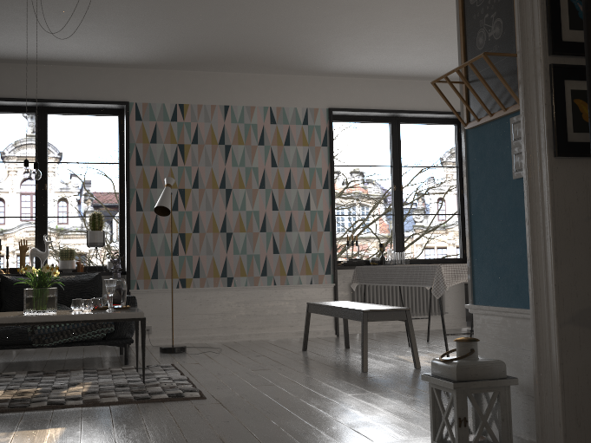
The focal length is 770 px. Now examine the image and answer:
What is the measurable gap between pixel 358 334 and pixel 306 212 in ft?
5.08

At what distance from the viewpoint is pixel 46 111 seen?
8.25 meters

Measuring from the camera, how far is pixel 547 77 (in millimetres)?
2936

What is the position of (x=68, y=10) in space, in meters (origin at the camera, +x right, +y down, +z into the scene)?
(-1.92, -1.78, 6.44)

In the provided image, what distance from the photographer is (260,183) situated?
28.3 ft

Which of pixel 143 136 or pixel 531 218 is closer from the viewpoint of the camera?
pixel 531 218

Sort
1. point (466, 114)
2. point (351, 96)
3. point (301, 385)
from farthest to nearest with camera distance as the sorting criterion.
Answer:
point (351, 96) > point (301, 385) > point (466, 114)

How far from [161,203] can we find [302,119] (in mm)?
2286

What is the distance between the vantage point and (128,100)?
27.2 ft

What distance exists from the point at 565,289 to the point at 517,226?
378mm

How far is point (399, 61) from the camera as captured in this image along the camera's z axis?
8347 millimetres

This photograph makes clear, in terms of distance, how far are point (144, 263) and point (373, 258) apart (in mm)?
2634

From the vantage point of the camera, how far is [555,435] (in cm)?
289

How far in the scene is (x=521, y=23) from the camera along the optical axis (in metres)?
3.04

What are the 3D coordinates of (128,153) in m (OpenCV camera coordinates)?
(-1.79, -0.74, 8.24)

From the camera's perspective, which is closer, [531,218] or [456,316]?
[531,218]

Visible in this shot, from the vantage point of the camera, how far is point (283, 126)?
874 cm

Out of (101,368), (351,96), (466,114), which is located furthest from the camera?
(351,96)

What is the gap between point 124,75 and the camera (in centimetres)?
830

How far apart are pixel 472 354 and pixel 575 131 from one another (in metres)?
0.97

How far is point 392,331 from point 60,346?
4.22 metres

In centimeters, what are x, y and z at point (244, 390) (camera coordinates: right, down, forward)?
(-33, 110, 500)

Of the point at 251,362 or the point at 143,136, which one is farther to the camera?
the point at 143,136
